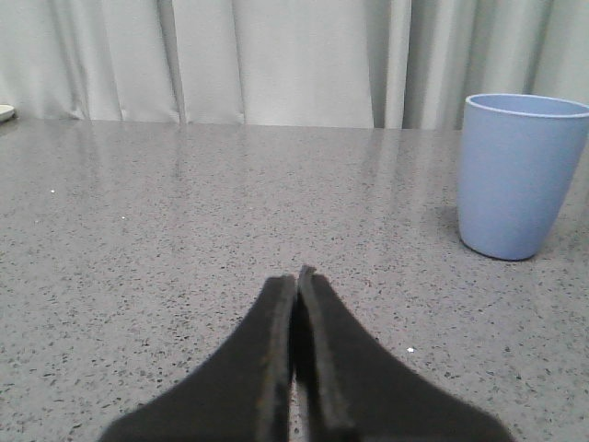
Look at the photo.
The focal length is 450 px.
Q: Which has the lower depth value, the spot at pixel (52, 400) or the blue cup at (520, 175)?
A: spot at pixel (52, 400)
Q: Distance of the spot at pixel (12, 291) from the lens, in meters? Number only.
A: 0.272
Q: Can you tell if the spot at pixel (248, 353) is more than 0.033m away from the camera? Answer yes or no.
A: yes
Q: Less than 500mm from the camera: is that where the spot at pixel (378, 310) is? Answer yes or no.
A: yes
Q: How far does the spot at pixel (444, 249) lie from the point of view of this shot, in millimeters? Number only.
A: 333
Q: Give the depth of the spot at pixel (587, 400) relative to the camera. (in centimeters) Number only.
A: 20.4
